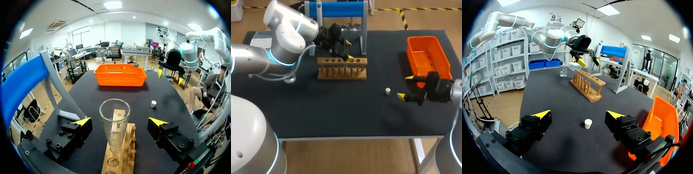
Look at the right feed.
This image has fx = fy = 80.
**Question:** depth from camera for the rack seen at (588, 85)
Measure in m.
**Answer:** 0.34 metres

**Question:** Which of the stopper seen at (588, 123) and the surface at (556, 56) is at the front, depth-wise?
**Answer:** the stopper seen at (588, 123)

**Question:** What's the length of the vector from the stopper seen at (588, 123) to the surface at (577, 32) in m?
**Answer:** 2.29 metres

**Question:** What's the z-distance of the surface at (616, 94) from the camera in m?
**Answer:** 0.39 metres

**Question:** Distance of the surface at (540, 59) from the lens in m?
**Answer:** 2.09 metres

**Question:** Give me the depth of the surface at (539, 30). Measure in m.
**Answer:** 1.30 metres

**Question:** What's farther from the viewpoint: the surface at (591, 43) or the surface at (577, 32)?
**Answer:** the surface at (591, 43)

